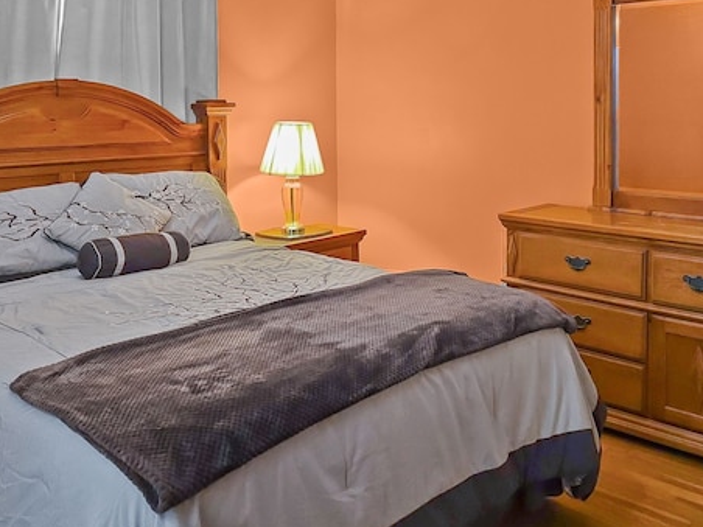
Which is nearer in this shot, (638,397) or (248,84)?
(638,397)

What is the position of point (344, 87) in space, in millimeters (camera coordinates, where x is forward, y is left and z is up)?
(4632, 41, 1071)

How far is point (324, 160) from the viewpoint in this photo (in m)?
4.68

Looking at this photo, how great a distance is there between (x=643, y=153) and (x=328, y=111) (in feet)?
6.58

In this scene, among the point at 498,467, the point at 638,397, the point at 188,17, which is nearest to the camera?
the point at 498,467

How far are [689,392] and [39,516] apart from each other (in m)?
2.30

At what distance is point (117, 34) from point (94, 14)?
13 centimetres

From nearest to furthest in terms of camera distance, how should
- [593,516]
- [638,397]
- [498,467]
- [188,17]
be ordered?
[498,467]
[593,516]
[638,397]
[188,17]

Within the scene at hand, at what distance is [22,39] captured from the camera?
10.7 feet

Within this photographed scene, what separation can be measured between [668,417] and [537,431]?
0.94 metres

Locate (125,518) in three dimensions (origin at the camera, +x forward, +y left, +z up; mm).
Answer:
(1439, 412, -465)

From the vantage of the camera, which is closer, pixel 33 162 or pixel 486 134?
pixel 33 162

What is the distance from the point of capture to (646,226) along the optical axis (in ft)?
9.85

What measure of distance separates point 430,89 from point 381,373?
2.61 m

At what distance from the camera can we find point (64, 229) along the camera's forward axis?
9.79 ft

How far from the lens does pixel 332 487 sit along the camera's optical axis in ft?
5.69

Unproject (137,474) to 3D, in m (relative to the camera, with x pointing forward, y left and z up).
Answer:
(1.45, 0.39, -0.39)

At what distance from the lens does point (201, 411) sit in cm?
162

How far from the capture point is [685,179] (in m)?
3.18

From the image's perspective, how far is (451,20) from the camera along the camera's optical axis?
13.1 feet

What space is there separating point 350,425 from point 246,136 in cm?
272

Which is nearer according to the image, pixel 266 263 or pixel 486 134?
pixel 266 263

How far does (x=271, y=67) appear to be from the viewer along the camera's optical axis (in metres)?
4.30
